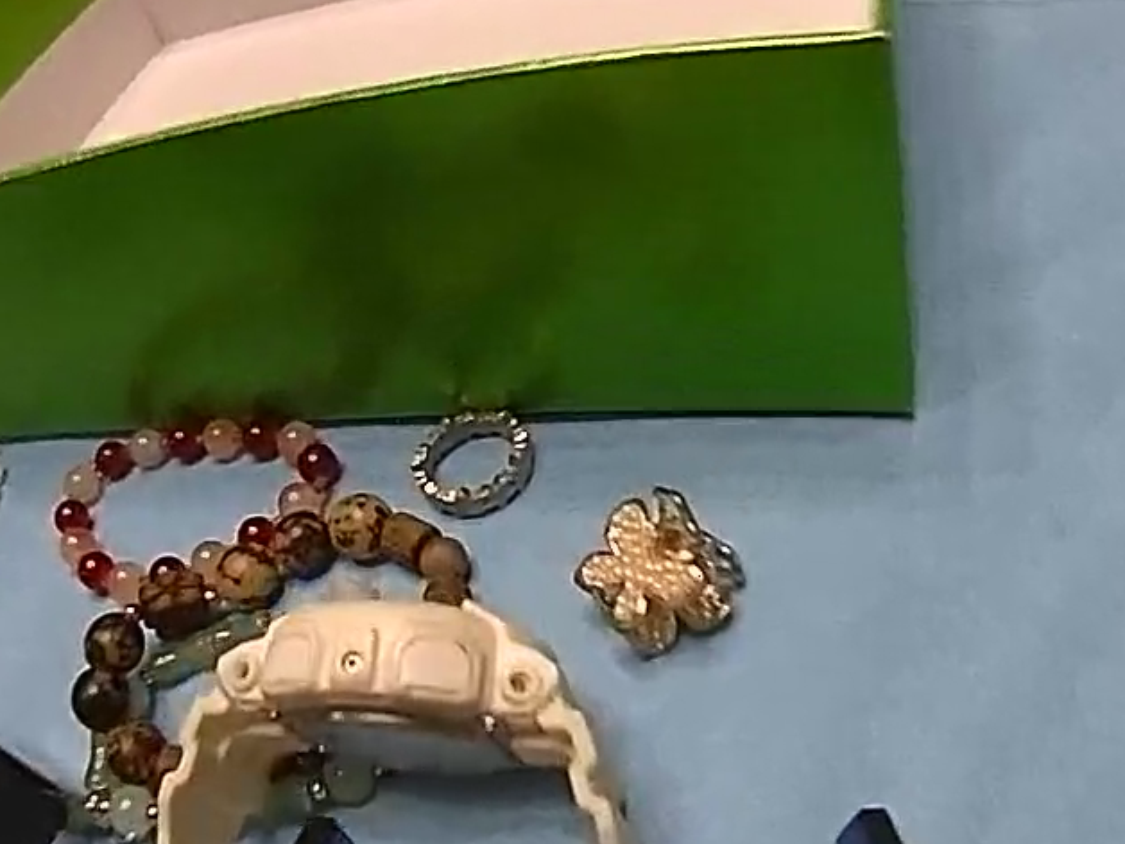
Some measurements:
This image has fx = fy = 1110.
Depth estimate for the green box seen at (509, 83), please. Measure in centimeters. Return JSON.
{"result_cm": 14.2}

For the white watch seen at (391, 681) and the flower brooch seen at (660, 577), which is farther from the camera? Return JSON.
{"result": "flower brooch"}

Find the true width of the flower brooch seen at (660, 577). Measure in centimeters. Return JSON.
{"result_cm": 2.4}

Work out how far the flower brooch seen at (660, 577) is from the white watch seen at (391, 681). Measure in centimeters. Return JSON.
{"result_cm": 4.8}

